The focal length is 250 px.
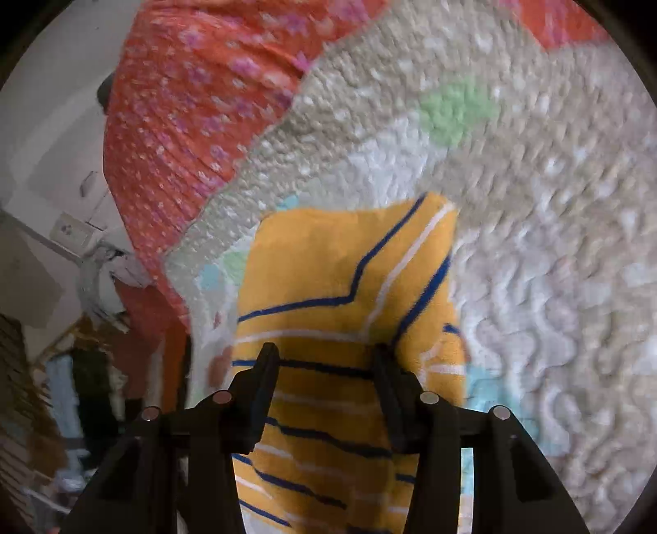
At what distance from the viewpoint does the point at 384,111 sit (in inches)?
8.31

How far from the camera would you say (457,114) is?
0.171 m

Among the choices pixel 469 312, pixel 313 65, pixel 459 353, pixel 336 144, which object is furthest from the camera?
pixel 336 144

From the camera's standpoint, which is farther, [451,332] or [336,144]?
[336,144]

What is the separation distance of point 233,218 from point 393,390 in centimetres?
38.6

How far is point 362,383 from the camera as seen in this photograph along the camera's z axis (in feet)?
0.375

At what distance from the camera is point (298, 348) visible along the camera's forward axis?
0.143m

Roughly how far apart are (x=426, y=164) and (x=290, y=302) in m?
0.175

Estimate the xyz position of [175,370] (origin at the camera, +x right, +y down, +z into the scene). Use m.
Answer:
(-1.062, 0.627, 1.474)

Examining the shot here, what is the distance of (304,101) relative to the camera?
22.5 centimetres

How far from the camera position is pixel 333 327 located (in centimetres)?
13.6

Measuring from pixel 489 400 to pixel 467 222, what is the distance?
11.8 centimetres

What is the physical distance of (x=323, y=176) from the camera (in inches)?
11.58

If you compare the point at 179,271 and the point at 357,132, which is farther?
the point at 179,271

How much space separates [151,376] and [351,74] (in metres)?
2.347

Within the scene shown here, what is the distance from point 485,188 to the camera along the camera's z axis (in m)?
0.148

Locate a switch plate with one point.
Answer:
(72, 234)

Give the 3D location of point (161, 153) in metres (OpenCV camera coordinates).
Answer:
(-0.312, -0.243, 0.355)
